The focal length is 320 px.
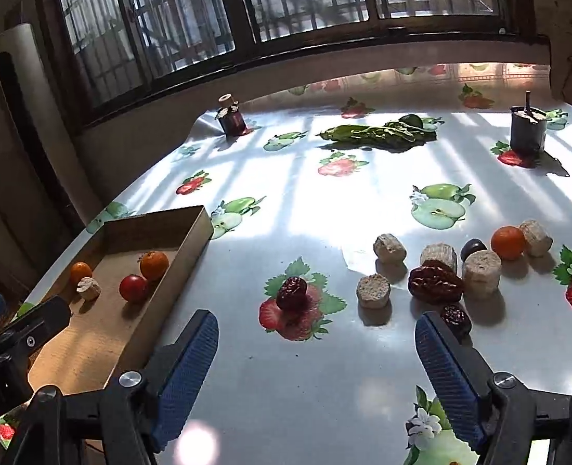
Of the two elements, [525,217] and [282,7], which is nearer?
[525,217]

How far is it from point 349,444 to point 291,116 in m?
0.684

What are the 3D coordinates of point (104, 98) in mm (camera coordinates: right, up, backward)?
(-1241, 884, -1756)

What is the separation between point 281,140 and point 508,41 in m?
1.101

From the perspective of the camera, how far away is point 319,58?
1.176 m

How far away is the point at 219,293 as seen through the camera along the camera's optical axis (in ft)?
0.998

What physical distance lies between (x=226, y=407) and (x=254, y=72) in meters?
1.366

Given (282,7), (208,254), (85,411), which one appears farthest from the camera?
(282,7)

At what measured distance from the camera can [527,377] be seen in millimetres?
148

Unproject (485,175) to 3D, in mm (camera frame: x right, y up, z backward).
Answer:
(248, 72, -339)

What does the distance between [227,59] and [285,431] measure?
5.219 ft

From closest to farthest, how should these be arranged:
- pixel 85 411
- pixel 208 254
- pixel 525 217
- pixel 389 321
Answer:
pixel 85 411
pixel 389 321
pixel 525 217
pixel 208 254

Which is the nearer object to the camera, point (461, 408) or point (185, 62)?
point (461, 408)

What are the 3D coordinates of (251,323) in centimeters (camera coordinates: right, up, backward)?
(-3.0, -7.7, -26.3)

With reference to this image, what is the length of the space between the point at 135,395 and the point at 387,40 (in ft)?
4.407

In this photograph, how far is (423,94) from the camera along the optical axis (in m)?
0.588

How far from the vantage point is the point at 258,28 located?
4.255ft

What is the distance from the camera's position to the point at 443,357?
0.277 ft

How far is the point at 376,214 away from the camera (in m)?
0.334

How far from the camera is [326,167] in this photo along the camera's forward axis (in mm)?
456

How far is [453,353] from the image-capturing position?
81 millimetres

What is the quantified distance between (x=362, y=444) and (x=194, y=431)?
0.117m

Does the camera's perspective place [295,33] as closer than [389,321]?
No
